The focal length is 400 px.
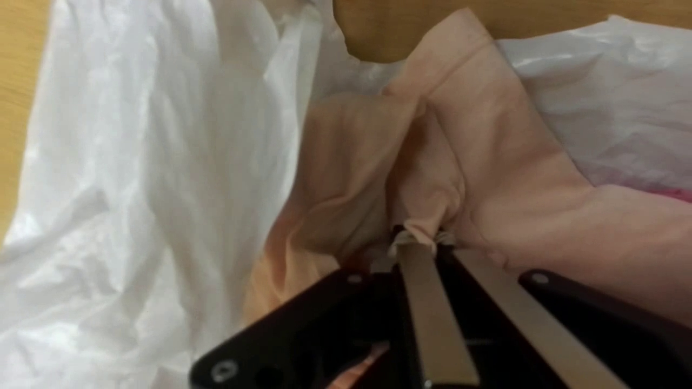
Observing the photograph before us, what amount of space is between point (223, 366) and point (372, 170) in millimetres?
94

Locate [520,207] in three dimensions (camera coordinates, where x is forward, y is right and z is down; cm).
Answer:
(16.0, 7.0, 0.4)

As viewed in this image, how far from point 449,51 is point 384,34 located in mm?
41

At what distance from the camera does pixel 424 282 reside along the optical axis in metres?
0.116

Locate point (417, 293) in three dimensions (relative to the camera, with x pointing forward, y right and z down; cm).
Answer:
(10.6, 1.9, 2.6)

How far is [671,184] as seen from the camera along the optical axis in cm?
15.9

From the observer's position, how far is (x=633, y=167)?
163mm

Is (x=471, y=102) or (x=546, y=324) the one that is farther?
(x=471, y=102)

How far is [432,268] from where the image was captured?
0.127 meters

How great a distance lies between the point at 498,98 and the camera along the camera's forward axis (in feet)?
0.512

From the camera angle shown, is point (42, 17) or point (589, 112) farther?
point (42, 17)

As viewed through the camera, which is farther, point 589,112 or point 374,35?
point 374,35

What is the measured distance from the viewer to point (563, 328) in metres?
0.091

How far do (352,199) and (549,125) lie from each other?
90 millimetres

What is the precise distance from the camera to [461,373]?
2.88 inches

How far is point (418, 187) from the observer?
6.42 inches

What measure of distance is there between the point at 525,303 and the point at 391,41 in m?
0.137

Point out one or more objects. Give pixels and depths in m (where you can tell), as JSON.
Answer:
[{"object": "pink clothing", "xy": [487, 145], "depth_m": 0.158}, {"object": "bag", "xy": [162, 140]}]
